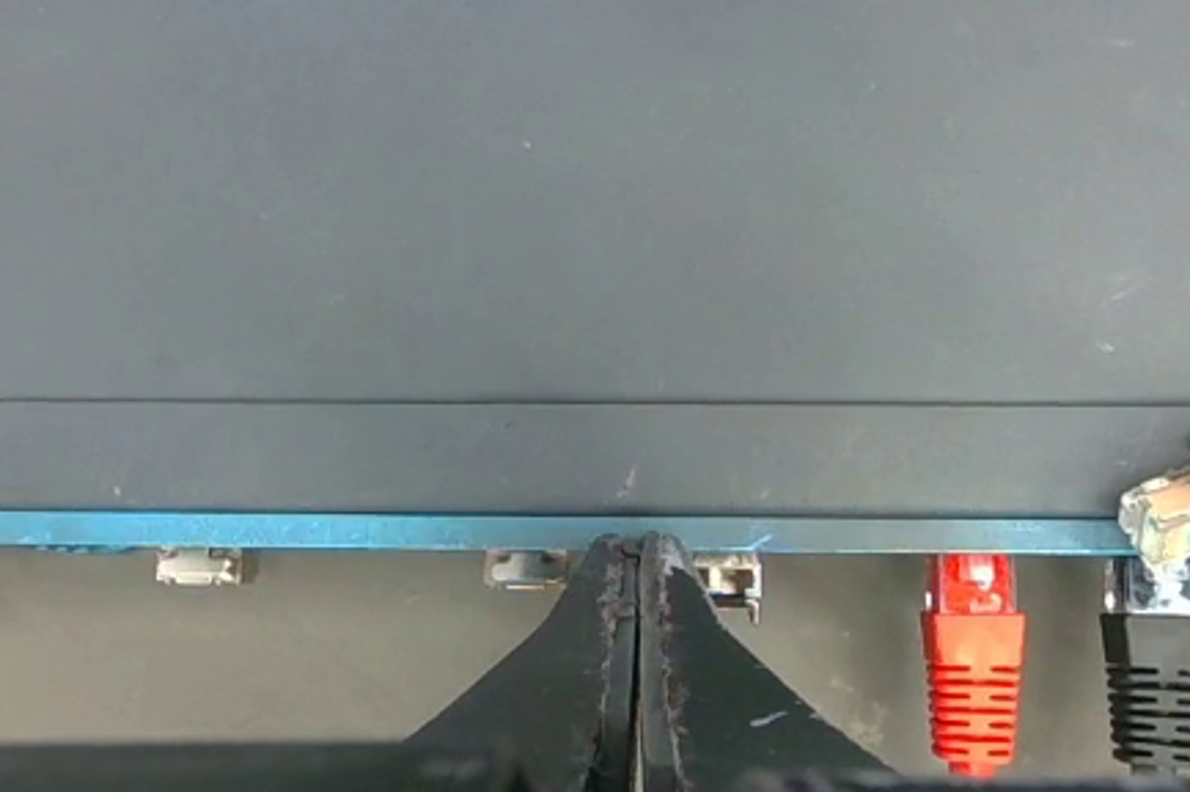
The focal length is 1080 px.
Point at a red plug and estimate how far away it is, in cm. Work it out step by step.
Position in the image: (977, 631)
Edges: (927, 664), (1020, 664)
Apparent size = 1020 - 927 = 93 px
Physical size ≈ 1.4 cm
Distance from the camera = focal length × physical size / apparent size = 1080 × 1.4 / 93 = 16.3 cm
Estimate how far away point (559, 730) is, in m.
0.083
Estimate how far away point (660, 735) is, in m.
0.082
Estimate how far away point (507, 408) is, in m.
0.152
